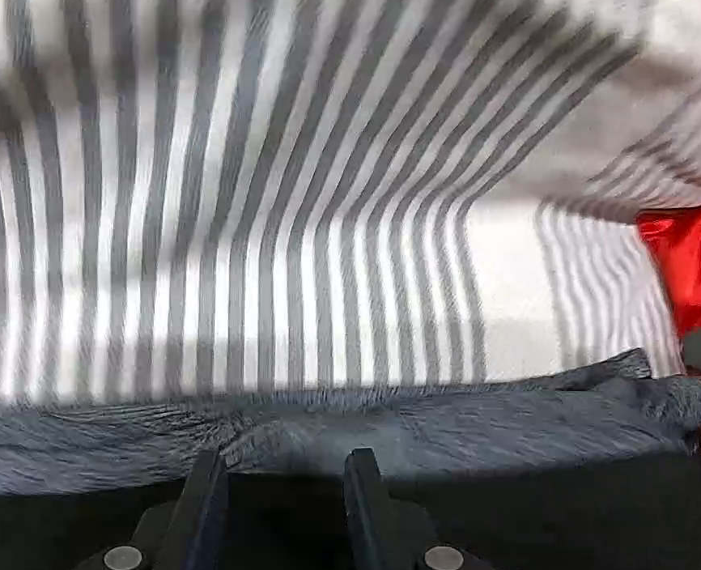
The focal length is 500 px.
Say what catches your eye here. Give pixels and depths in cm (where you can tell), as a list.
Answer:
- pants (486,510)
- striped bedsheet (202,187): 19.1 cm

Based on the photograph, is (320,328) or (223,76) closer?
(223,76)

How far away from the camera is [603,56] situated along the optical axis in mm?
165

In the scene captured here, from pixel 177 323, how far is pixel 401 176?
0.395 feet

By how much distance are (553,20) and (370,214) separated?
0.426ft

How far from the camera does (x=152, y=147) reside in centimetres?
17.0

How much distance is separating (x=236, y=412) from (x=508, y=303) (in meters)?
0.156

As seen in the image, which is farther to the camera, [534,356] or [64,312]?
[534,356]

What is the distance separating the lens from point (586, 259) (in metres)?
0.296

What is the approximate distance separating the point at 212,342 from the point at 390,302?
87mm

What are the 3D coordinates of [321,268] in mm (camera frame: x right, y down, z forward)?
(-13, -8, 237)

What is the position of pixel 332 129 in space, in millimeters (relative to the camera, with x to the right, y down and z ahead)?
(-6, -61, 188)

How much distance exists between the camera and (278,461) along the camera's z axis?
19.8 centimetres

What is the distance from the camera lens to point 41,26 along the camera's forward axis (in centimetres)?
11.2

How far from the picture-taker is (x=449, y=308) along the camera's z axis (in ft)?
0.829

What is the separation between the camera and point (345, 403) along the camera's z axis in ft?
0.716

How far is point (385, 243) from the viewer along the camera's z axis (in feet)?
0.826

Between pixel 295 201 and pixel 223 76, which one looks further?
pixel 295 201
